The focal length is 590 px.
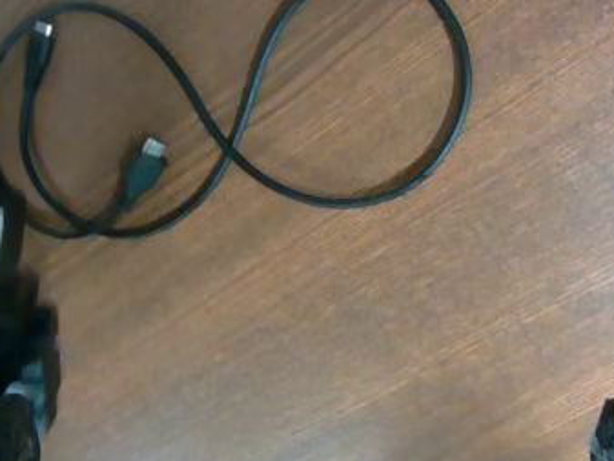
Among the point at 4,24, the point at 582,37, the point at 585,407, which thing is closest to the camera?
the point at 582,37

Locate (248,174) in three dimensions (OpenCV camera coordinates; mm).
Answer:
(-35, -35, 364)

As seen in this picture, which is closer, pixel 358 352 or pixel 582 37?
pixel 582 37

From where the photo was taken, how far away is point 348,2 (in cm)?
33.1

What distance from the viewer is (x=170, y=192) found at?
38.5 cm

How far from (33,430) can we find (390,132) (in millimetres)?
273

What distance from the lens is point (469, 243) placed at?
33.2 centimetres

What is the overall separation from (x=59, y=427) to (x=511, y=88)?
1.288 ft

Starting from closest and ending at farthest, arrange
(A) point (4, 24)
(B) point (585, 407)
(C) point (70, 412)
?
(B) point (585, 407) < (A) point (4, 24) < (C) point (70, 412)

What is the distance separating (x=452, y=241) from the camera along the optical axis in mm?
334

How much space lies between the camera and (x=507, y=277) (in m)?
0.328

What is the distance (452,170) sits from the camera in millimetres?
328

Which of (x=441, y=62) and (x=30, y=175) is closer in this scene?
(x=441, y=62)

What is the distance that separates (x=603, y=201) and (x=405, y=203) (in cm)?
10.4

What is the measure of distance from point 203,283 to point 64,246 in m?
0.109

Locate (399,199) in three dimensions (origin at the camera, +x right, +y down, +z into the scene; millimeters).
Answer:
(54, -18, 340)

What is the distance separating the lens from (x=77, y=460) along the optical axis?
44.5cm

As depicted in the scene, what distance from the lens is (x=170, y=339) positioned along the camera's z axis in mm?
402

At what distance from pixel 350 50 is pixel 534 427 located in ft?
0.786

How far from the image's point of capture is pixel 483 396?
13.49 inches

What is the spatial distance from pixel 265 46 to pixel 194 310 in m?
0.175

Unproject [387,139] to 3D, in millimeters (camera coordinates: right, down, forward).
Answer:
(46, -52, 336)
